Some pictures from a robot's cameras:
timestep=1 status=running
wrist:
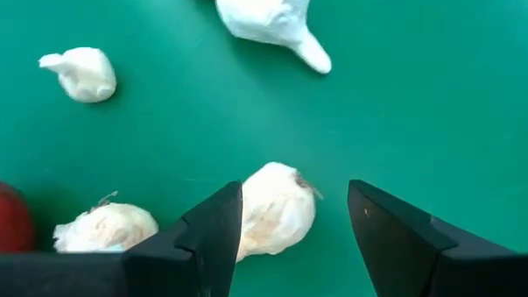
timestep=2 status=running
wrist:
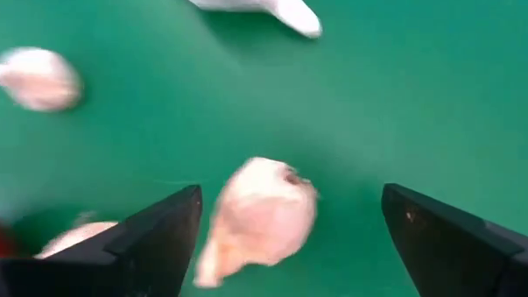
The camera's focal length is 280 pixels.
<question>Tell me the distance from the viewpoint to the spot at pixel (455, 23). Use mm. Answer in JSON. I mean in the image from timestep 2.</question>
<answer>{"value_mm": 139}</answer>
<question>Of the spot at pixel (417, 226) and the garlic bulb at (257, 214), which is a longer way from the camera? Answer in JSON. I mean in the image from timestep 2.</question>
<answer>{"value": "garlic bulb at (257, 214)"}</answer>
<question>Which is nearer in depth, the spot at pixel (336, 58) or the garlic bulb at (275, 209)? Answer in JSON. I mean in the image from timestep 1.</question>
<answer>{"value": "garlic bulb at (275, 209)"}</answer>
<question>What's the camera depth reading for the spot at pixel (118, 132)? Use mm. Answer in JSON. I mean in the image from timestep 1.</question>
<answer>{"value_mm": 178}</answer>
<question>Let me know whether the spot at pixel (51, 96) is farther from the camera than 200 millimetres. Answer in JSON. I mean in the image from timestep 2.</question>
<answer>{"value": false}</answer>
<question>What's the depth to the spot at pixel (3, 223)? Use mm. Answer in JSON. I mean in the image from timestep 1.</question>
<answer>{"value_mm": 128}</answer>
